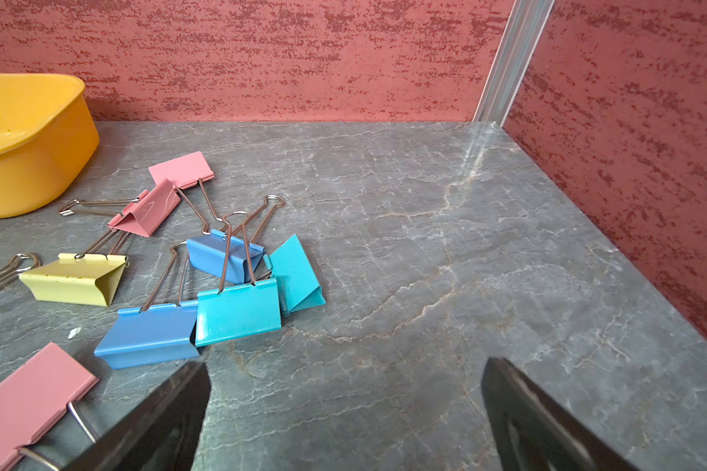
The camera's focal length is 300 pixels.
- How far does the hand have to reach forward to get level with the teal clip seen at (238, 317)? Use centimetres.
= 7.9
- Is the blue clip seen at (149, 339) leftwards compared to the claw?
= yep
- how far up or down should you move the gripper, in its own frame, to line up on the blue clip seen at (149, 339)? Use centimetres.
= down: 5.6
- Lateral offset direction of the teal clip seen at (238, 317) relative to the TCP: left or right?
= left
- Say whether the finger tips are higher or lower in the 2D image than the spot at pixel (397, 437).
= higher
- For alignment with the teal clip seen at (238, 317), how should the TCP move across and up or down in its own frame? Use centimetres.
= left: 6.8 / down: 5.4
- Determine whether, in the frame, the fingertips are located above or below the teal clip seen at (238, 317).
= below
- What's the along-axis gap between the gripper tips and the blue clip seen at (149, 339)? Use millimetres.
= 64
